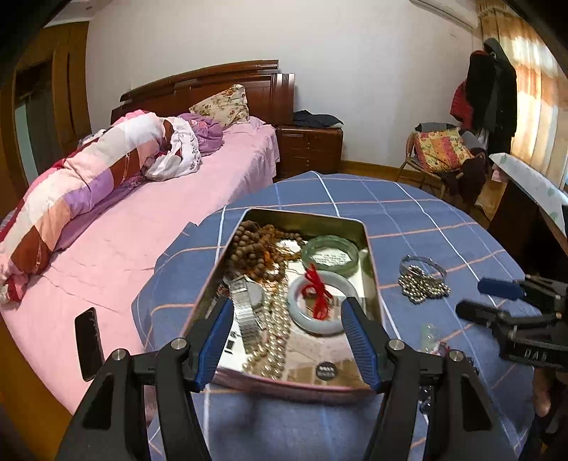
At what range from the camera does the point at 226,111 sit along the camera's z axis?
1.389 metres

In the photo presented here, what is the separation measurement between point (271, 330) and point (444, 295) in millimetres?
218

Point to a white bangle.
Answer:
(312,326)

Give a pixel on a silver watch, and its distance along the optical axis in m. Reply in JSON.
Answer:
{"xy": [245, 304], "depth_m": 0.186}

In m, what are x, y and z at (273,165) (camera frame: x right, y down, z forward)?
(-0.087, -0.542, 1.413)

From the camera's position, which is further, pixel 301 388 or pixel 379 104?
pixel 379 104

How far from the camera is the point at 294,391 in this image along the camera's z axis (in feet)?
0.399

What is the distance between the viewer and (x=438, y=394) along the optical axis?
0.052 meters

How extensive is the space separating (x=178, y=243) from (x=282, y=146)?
4.598ft

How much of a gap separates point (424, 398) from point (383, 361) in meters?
0.143

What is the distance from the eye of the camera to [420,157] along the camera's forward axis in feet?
3.994

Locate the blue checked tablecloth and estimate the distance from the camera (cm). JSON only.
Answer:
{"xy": [408, 220], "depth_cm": 33.8}

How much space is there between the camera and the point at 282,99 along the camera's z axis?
149.3cm

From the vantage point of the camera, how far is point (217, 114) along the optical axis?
54.49 inches

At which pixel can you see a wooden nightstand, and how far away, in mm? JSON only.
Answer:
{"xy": [309, 148], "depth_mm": 1622}

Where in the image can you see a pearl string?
(273,329)

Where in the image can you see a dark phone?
[89,340]

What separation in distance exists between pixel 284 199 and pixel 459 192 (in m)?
1.290

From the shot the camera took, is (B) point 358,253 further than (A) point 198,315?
Yes

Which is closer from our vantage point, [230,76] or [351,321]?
[351,321]

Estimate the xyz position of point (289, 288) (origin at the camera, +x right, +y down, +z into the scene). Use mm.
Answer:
(3, 43, 214)

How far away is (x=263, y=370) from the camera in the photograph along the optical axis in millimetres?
157

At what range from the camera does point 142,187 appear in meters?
0.773
